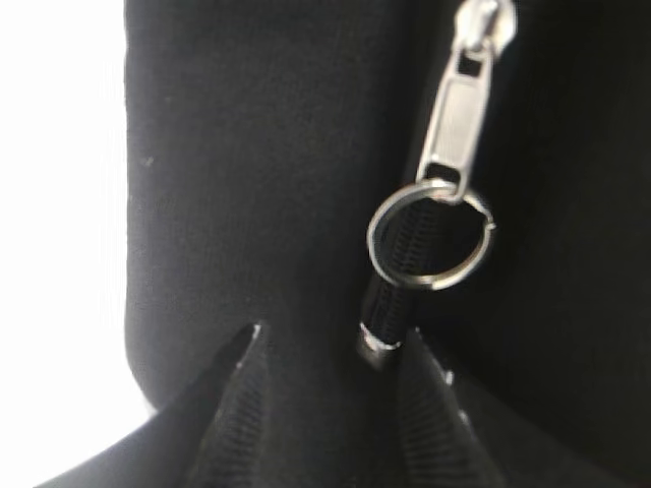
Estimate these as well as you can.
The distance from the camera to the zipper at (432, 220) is 10.2 cm.
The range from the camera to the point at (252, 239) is 11.9 cm.
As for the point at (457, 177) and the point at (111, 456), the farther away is the point at (457, 177).
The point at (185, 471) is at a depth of 6.3 cm.
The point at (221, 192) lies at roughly 11.6 cm from the camera.
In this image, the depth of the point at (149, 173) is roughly 12.1 cm.
